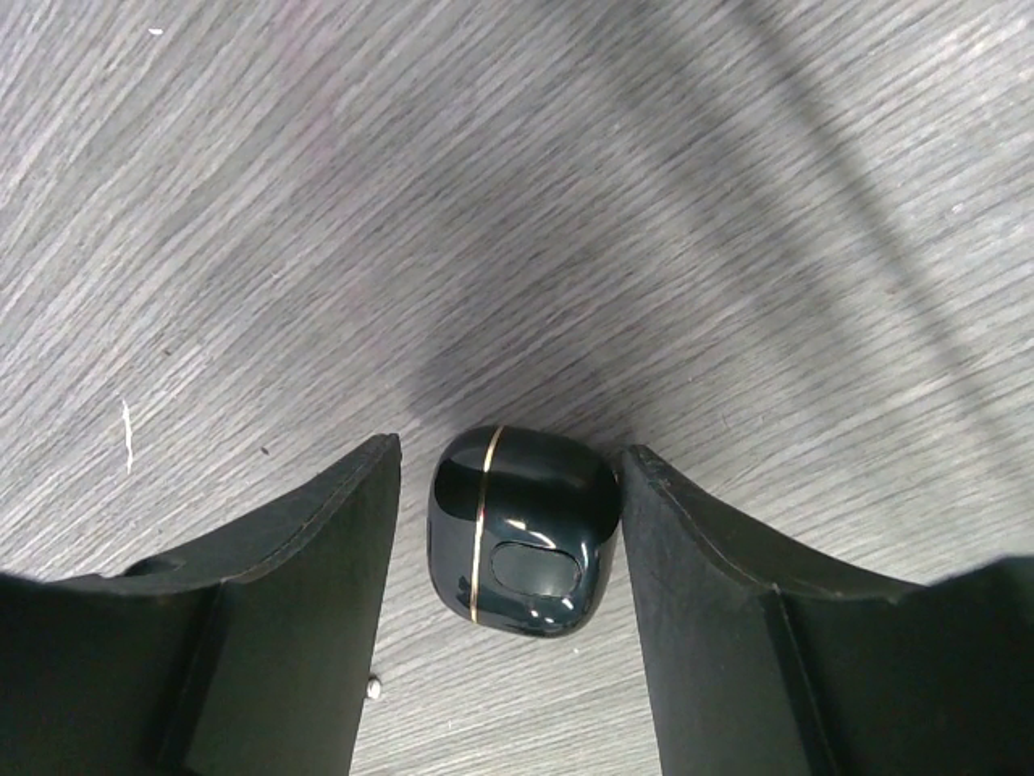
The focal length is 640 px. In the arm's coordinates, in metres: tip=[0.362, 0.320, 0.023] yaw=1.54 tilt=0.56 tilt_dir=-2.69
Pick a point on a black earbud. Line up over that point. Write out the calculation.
Black earbud: at (525, 501)
Going straight down, the gripper lands at: (507, 463)
Gap right in the image ≈ 0.008 m
Gap up in the image ≈ -0.002 m
Image right, in the arm's axes = (cos(yaw), sin(yaw)) = (cos(1.54), sin(1.54)) = (0.031, 1.000)
Image up, in the arm's axes = (-sin(yaw), cos(yaw)) = (-1.000, 0.031)
Move = gap right * image right + gap up * image up = 0.008 * (0.031, 1.000) + (-0.002) * (-1.000, 0.031) = (0.002, 0.008) m
Target = tip + move = (0.362, 0.320) + (0.002, 0.008) = (0.364, 0.328) m
Length of the move = sqrt(0.002^2 + 0.008^2) = 0.008 m
Lined up to begin with (within 0.02 m)? 0.008 < 0.02, so yes
